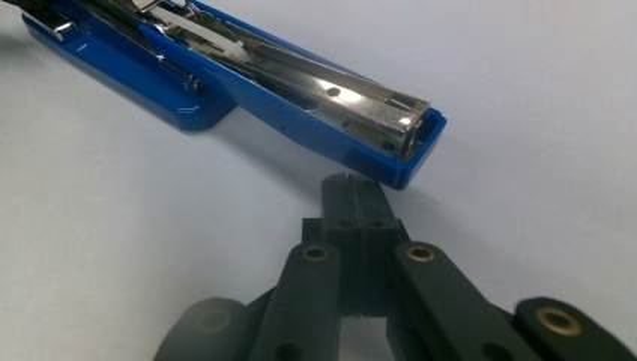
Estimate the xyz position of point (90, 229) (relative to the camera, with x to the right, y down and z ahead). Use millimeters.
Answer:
(-80, 17, 114)

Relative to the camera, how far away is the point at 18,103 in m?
0.14

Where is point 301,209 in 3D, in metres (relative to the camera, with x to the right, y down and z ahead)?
(-0.006, 0.011, 0.117)

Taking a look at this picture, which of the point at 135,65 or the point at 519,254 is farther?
the point at 135,65

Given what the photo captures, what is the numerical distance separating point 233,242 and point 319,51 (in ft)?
0.34

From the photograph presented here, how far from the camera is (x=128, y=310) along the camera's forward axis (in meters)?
0.10

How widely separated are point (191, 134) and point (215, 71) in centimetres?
3.6

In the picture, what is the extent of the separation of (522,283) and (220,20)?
0.14 m

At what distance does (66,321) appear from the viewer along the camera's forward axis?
0.323 ft

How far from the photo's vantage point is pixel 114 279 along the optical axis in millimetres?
105

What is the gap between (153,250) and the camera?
0.11m

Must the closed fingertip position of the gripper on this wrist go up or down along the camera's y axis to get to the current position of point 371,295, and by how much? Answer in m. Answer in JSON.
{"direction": "down", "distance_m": 0.021}

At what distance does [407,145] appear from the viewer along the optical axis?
3.47 inches

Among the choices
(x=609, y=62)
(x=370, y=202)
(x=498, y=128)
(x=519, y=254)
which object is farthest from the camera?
(x=609, y=62)

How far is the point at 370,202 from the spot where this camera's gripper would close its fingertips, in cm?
2.7

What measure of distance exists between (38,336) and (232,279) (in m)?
0.06

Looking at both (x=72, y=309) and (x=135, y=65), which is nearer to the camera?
(x=72, y=309)

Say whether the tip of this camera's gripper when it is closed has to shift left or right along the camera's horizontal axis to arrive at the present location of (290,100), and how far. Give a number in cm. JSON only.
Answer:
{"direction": "left", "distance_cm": 1.7}

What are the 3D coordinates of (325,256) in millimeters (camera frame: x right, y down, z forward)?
(2, 16, 68)

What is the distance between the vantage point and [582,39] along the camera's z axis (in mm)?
167

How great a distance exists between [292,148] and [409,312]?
0.08 meters

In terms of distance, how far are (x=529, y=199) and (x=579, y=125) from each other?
0.157 ft

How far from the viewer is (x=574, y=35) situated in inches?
6.64

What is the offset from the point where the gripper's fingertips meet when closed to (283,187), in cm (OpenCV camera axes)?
(-2.2, -0.4, 1.0)

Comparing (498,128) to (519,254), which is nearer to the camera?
(519,254)

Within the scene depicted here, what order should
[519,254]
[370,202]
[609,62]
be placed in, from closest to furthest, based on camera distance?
[370,202] < [519,254] < [609,62]

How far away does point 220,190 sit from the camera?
0.12 m
